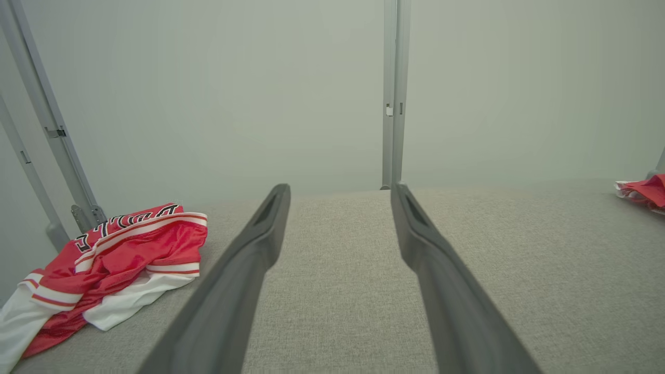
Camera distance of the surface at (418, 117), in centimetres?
I'd say 78.0cm.

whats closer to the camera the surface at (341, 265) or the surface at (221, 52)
The surface at (341, 265), it seems.

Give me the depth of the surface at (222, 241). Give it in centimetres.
About 38.3cm from the camera.

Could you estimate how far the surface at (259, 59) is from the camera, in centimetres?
69.3cm from the camera.

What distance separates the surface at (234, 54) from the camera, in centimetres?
Maybe 68.5cm.

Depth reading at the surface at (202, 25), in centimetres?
Depth: 65.4cm.

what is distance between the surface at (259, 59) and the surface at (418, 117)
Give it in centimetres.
About 49.4cm, straight-line.

